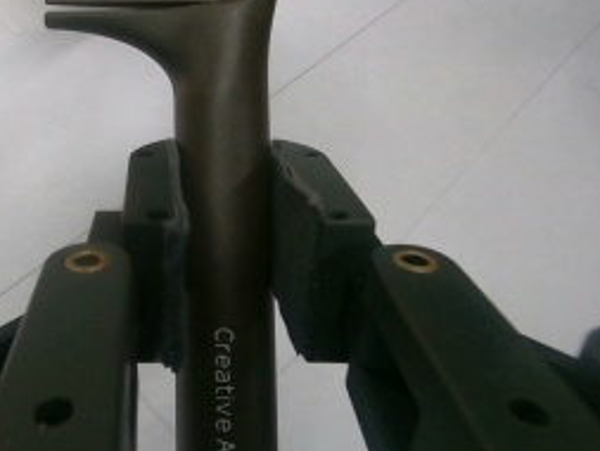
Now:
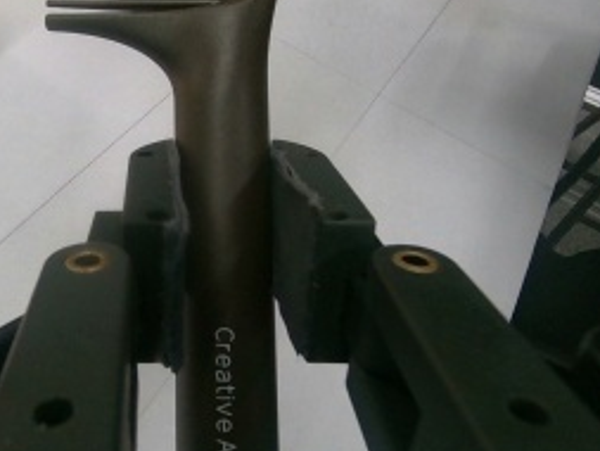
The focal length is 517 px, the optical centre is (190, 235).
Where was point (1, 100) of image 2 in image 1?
hidden
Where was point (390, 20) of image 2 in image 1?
out of view
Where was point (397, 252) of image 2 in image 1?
on the gripper
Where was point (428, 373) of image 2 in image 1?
on the gripper
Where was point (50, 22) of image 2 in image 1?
on the gripper
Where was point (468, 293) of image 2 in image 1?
on the gripper
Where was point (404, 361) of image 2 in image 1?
on the gripper
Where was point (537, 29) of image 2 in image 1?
out of view
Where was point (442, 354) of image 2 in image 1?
on the gripper
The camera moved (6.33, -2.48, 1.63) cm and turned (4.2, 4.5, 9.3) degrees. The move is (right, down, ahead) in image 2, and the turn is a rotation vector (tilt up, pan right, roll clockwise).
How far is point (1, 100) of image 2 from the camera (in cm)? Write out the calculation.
Match in image 1: hidden, so can't triangulate
Depth ~ 26.4 cm
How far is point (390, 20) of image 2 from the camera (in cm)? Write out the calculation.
Match in image 1: out of view, so can't triangulate
Depth ~ 34.9 cm
